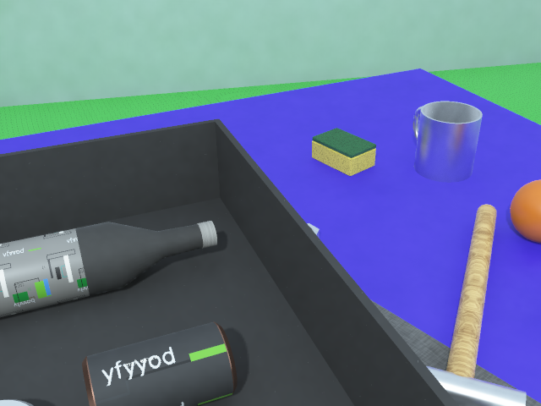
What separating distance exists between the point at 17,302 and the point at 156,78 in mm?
2978

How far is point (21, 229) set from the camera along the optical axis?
0.77 m

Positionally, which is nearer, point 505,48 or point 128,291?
point 128,291

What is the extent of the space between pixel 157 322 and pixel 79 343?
0.265 ft

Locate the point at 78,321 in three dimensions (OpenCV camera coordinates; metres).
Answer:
(-0.204, 0.126, 0.633)

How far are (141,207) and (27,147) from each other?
32.9cm

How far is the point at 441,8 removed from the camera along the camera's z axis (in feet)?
11.73

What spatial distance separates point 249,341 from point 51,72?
3.08m

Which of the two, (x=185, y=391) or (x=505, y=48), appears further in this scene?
(x=505, y=48)

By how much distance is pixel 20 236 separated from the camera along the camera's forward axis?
77.0 cm

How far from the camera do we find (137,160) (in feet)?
2.56

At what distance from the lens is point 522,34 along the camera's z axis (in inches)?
148.35

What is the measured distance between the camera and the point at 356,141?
0.93 m

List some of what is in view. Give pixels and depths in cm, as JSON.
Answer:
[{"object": "mug", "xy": [446, 140], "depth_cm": 85.9}, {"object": "hammer", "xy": [471, 325], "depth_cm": 58.8}]

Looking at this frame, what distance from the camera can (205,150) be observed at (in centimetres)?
81.0

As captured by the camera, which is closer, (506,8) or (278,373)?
(278,373)

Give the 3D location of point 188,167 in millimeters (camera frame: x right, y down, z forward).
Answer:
(-112, -48, 813)

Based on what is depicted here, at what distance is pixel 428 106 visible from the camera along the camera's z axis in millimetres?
909
